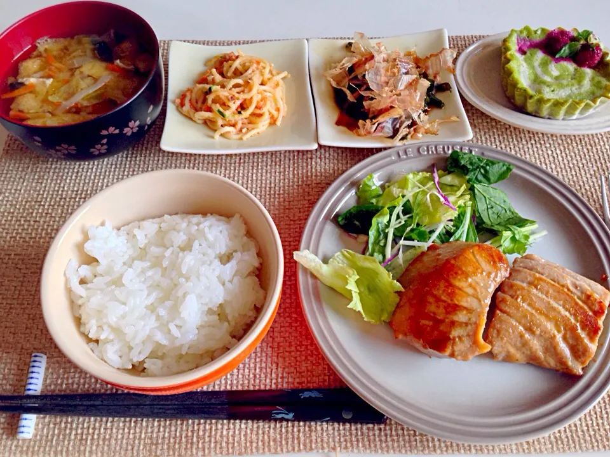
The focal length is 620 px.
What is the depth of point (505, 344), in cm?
35.7
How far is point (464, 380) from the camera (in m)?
0.36
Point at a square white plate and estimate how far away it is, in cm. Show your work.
Pixel: (404, 44)
Edges: (312, 88), (459, 96)
Size in pixels = sqrt((459 - 312)^2 + (96 - 88)^2) = 147 px
Actual size: about 11.3 cm
Depth = focal length * actual size / size in pixels = 620 * 11.3 / 147 = 47.7 cm
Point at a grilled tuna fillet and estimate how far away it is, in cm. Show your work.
Pixel: (449, 298)
Edges: (421, 350), (478, 244)
Size in pixels = sqrt((478 - 421)^2 + (350 - 244)^2) = 120 px
Actual size: about 7.0 cm
Depth = focal length * actual size / size in pixels = 620 * 7.0 / 120 = 36.2 cm
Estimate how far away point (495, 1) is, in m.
0.60
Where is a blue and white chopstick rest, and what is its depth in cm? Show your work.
Pixel: (32, 390)
Edges: (23, 438), (39, 353)
Size in pixels = sqrt((39 - 23)^2 + (438 - 353)^2) = 86 px
Actual size: about 5.0 cm
Depth = focal length * actual size / size in pixels = 620 * 5.0 / 86 = 36.0 cm
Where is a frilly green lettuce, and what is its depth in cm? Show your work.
Pixel: (356, 282)
Edges: (300, 251), (394, 305)
Size in pixels = sqrt((394 - 300)^2 + (305 - 251)^2) = 108 px
Actual size: about 6.6 cm
Depth = focal length * actual size / size in pixels = 620 * 6.6 / 108 = 37.9 cm
